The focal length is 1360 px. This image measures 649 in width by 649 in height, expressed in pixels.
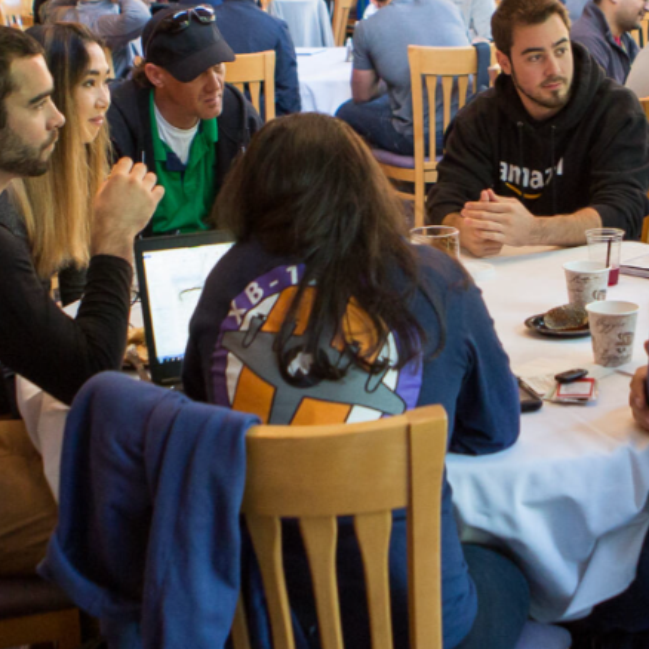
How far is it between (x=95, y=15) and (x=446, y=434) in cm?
510

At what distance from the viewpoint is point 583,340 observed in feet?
7.37

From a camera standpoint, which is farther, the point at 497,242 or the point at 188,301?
the point at 497,242

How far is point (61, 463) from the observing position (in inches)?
65.4

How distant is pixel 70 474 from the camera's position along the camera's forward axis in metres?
1.65

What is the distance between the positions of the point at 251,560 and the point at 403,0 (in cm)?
431

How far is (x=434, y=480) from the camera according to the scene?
4.92ft

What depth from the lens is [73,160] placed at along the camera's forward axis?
8.72 ft

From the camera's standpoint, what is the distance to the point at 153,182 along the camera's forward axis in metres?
2.38

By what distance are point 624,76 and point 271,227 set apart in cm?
352

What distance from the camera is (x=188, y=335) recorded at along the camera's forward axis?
6.18ft

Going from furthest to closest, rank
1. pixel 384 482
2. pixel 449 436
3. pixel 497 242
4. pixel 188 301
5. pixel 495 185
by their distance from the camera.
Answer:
pixel 495 185 → pixel 497 242 → pixel 188 301 → pixel 449 436 → pixel 384 482

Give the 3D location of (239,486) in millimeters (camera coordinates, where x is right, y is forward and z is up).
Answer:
(-88, 1486, -168)

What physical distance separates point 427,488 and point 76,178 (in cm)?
138

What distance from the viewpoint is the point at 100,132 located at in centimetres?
286

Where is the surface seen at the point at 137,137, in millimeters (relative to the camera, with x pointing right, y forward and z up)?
(-456, 3324, 458)

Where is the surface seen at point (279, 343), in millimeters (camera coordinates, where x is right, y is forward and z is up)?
(-54, 1687, -21)

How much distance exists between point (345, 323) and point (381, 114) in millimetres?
3967

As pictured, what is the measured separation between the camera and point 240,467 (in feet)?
4.86

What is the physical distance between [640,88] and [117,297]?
2489 millimetres

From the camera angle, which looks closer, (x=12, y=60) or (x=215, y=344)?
(x=215, y=344)

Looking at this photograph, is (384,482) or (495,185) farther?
(495,185)

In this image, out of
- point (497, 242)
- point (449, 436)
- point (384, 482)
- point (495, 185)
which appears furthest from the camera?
point (495, 185)
